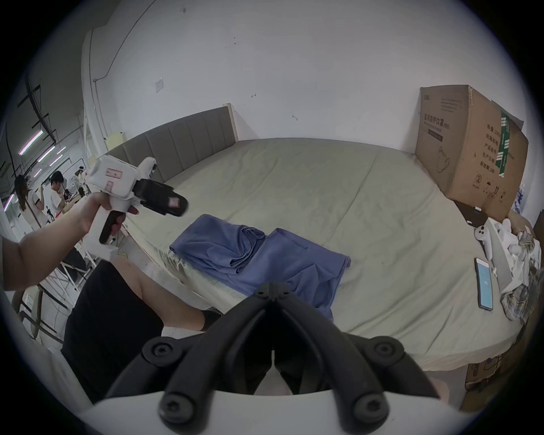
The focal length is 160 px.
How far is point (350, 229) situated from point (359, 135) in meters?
0.941

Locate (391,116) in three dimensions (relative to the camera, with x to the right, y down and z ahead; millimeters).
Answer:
(800, -678, 733)

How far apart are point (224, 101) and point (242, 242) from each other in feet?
4.820

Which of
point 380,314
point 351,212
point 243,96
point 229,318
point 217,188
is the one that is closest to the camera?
point 229,318

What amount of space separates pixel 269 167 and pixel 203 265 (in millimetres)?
548

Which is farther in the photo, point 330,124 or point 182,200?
point 330,124

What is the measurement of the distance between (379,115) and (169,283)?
1814mm

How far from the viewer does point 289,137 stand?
1.189 metres

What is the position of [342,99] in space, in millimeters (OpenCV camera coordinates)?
(480, -807, 833)

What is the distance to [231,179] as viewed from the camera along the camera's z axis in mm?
684

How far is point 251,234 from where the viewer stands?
351 mm

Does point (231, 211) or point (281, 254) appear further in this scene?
point (231, 211)

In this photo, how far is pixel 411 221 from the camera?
35.1cm

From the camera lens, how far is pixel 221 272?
0.991 ft

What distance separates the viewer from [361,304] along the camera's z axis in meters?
0.230

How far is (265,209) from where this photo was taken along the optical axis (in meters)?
0.477

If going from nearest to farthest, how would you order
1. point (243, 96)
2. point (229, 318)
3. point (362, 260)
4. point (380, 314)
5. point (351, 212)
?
point (229, 318) < point (380, 314) < point (362, 260) < point (351, 212) < point (243, 96)

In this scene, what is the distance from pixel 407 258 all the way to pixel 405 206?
0.702 ft

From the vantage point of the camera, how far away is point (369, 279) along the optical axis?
0.262 m

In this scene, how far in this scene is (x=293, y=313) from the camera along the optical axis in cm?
7.0

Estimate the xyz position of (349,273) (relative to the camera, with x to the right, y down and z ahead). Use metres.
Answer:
(0.154, 0.110, 0.282)

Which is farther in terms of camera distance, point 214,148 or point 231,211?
point 214,148

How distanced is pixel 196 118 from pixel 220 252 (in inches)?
43.51
